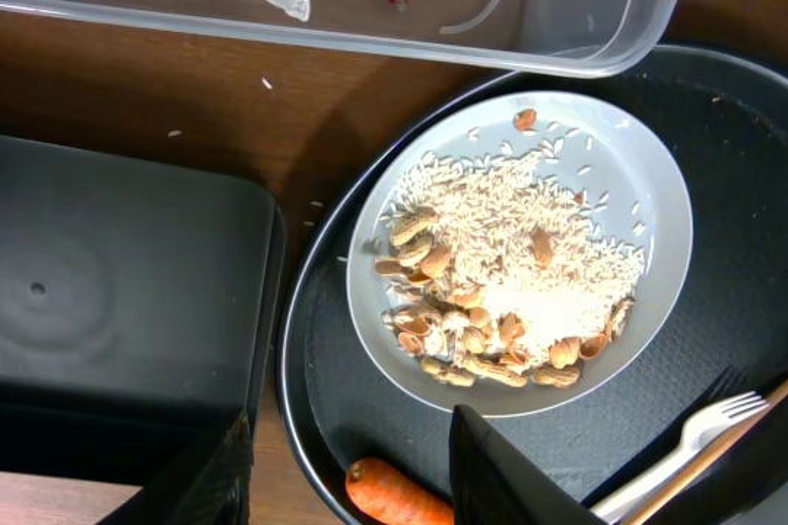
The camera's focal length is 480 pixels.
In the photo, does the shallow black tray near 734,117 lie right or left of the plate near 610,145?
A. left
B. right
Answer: B
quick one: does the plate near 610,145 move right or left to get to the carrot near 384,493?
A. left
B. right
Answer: A
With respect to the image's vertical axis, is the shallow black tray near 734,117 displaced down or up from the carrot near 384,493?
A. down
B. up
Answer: B
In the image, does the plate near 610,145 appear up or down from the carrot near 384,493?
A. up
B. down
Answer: A
